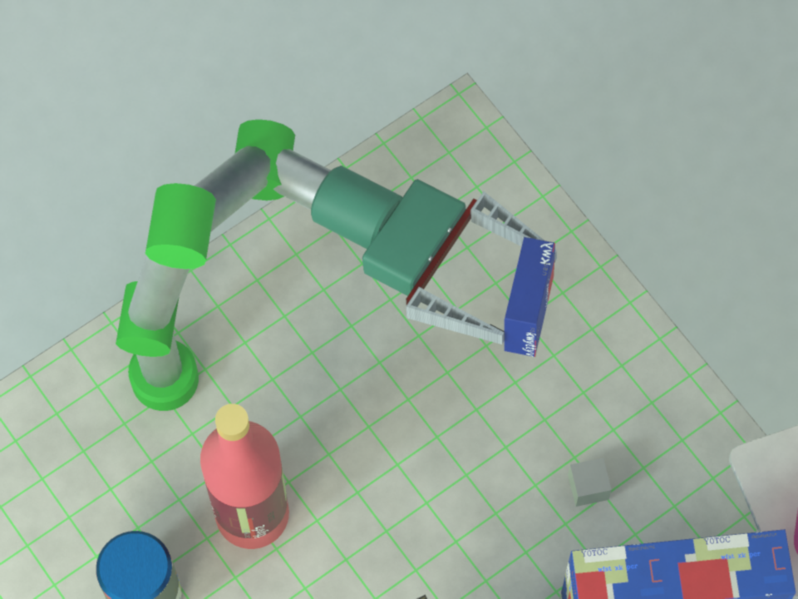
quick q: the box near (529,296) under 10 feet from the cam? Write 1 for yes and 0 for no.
1
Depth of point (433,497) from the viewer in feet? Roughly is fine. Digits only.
8
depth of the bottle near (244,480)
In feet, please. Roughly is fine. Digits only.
7
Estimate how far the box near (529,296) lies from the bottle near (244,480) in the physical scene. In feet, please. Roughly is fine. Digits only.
1
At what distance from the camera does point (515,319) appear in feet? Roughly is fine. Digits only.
7
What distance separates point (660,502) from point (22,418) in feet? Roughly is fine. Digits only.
2
